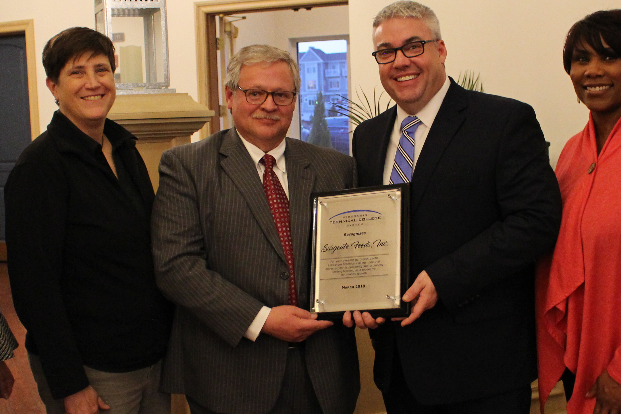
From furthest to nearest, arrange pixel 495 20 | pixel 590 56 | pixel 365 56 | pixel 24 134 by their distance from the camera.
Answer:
pixel 24 134 → pixel 365 56 → pixel 495 20 → pixel 590 56

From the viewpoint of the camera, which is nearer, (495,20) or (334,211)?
(334,211)

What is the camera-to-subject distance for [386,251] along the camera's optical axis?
1856 millimetres

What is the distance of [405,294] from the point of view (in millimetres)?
1826

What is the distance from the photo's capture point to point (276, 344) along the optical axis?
1919 mm

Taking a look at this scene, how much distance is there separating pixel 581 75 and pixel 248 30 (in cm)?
767

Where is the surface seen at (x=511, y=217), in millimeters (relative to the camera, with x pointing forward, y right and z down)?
(1818, 464, 24)

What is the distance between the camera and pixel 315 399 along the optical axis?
197 cm

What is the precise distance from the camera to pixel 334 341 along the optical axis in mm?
1980

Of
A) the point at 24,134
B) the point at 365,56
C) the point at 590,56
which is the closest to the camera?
the point at 590,56

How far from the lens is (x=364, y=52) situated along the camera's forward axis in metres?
4.32

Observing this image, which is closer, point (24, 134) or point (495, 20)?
point (495, 20)

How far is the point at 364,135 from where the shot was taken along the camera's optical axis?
2126 mm

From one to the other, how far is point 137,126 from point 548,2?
70.9 inches

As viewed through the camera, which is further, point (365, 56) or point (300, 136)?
point (300, 136)

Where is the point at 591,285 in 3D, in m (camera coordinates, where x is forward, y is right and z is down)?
(1.75, 0.63, 0.18)

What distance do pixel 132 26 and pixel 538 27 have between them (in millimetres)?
1637

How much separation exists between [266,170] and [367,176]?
0.27 meters

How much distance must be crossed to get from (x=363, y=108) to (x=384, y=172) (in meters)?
2.38

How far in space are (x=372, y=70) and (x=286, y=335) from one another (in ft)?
8.60

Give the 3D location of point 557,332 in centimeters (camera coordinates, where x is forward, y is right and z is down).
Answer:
(185, 58, 30)

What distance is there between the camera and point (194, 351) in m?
1.97

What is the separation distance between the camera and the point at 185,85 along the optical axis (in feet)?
22.2
